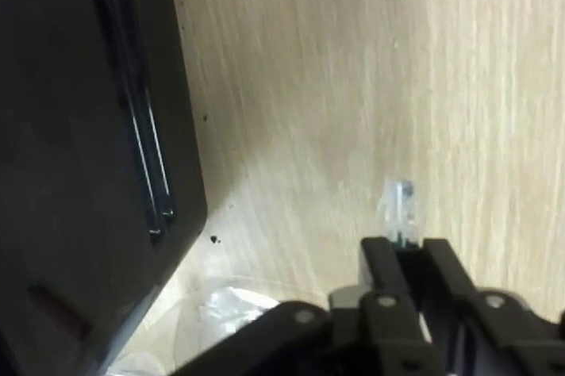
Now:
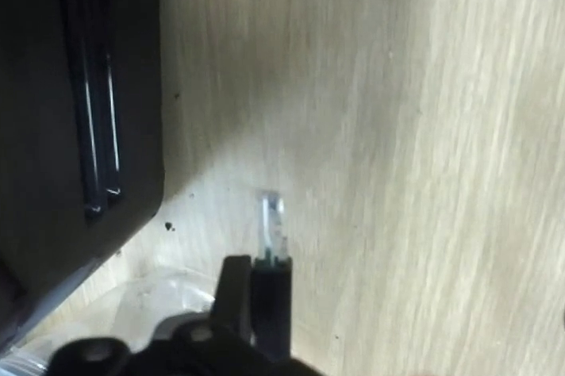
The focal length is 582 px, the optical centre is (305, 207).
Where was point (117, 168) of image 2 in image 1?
[167, 192]
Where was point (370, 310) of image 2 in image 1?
hidden
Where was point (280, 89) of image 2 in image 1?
[300, 94]
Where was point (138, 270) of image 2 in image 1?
[191, 286]
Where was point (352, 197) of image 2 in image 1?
[381, 180]
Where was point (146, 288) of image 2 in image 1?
[201, 301]
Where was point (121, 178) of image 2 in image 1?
[172, 199]
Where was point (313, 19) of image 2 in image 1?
[320, 26]
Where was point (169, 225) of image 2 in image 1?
[214, 238]
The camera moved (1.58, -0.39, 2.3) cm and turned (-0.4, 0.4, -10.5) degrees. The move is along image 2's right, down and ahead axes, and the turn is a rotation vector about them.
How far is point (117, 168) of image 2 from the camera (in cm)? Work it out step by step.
Same point in image 1: (167, 192)
Lens distortion: small
Without the rotation = (167, 192) rotated by (0.4, -0.4, 10.5) degrees = (168, 163)
Disparity in x = 168 - 117 = 51 px
Pixels from centre = 168 - 305 = -137 px
Depth = (focal length * move right - pixels from centre * move ahead) / disparity = (582 * 1.58 - (-137) * 2.3) / 51 = (919.56 - (-315.1)) / 51 = 1234.66 / 51 = 24.2 cm
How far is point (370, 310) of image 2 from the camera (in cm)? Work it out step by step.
Same point in image 1: hidden, so can't triangulate
Depth: about 28.3 cm
